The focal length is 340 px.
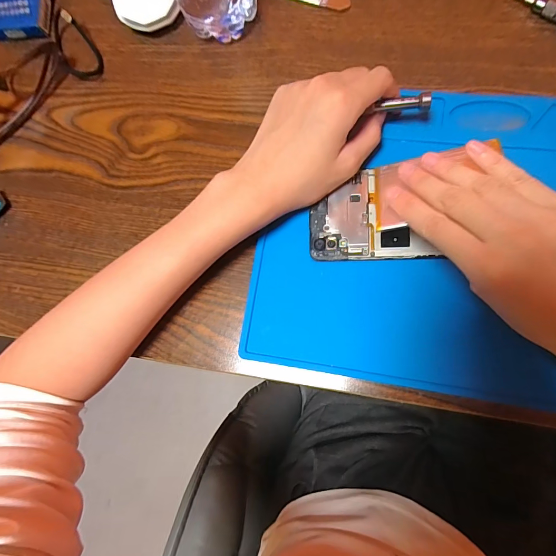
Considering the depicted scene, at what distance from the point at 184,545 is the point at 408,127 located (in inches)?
19.89

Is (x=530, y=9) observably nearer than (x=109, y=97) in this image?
Yes

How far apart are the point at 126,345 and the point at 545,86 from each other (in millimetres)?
371

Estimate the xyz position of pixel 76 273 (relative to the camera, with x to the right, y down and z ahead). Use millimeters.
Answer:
(-166, 0, 312)

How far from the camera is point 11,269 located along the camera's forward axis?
0.33 m

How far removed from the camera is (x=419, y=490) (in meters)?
0.36

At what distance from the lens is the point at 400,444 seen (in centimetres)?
41.4

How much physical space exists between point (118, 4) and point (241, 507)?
550 mm

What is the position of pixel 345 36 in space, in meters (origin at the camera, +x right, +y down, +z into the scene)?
(0.061, -0.199, 0.306)

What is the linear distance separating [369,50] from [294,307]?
22.3cm

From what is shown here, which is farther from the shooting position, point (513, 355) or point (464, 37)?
point (464, 37)

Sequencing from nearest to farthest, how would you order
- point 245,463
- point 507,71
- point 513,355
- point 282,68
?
point 513,355, point 507,71, point 282,68, point 245,463

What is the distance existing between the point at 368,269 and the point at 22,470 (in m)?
0.25

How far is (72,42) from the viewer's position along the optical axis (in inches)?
14.37

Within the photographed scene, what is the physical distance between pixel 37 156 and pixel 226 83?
0.18 metres

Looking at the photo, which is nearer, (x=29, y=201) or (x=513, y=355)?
(x=513, y=355)

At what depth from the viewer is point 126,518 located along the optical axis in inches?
40.63

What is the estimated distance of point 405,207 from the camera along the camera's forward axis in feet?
0.68

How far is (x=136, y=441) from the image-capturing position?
1.08 metres

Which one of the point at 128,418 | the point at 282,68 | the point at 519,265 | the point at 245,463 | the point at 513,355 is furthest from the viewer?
the point at 128,418

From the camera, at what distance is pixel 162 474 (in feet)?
3.54

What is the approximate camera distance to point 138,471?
106.9 centimetres

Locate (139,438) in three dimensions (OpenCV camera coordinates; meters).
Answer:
(-0.424, 0.517, 1.082)
